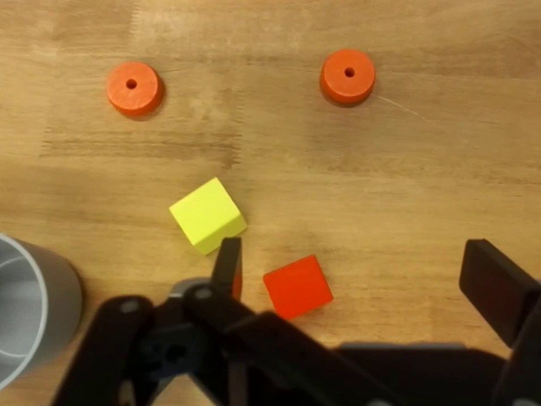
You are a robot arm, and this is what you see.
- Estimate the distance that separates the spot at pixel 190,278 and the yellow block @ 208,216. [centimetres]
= 4.9
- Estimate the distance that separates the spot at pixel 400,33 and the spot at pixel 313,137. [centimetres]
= 10.1
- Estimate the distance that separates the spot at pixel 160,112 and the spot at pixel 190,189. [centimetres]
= 5.9
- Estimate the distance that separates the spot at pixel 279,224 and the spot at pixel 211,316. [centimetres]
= 17.0
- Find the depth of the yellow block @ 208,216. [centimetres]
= 24.5
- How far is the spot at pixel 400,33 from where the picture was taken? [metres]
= 0.296
